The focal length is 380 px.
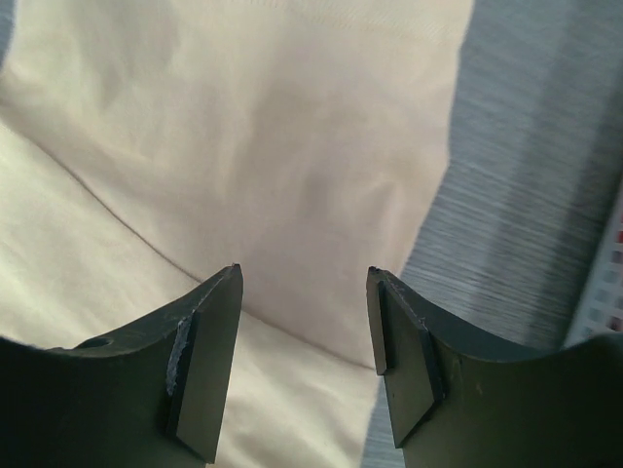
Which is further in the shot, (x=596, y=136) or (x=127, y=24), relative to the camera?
(x=596, y=136)

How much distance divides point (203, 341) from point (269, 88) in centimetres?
11.4

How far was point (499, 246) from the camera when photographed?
0.20m

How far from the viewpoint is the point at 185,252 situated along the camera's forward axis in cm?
17.0

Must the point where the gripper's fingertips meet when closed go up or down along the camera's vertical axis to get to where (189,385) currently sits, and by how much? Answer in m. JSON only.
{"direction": "down", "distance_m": 0.017}

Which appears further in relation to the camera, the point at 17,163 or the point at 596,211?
the point at 596,211

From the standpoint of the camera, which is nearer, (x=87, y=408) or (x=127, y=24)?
(x=87, y=408)

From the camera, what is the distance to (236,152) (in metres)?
0.17

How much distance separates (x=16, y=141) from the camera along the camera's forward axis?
0.15 metres

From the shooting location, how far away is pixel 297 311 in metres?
0.18

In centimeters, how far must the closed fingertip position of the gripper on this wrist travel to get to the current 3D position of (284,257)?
3.3

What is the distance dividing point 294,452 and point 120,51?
204 millimetres

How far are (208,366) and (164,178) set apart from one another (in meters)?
0.09

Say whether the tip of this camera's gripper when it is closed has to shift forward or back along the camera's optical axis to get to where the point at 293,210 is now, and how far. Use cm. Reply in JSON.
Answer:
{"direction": "forward", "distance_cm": 2.8}

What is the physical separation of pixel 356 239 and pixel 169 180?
0.293 feet

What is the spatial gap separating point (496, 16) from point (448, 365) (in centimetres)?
18.4

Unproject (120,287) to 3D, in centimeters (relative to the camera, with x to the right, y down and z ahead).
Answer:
(-8.5, 2.3, 16.6)

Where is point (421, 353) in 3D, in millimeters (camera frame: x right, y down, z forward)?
(24, 27, 84)

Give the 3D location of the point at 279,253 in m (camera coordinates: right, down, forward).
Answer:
(-0.016, 0.009, 0.179)

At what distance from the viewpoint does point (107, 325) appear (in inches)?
6.59

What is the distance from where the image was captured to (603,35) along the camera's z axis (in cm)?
19.6

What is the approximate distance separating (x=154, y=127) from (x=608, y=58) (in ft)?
0.76

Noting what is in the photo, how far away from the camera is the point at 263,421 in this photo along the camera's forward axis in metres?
0.19

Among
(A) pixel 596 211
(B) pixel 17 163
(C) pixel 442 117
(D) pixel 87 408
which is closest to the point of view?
(D) pixel 87 408

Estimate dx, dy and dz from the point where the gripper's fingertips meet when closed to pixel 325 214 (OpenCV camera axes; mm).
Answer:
(9, -27, 31)

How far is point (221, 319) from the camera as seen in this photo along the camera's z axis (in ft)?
0.38

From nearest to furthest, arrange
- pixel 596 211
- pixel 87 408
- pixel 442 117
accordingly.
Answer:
pixel 87 408 → pixel 442 117 → pixel 596 211
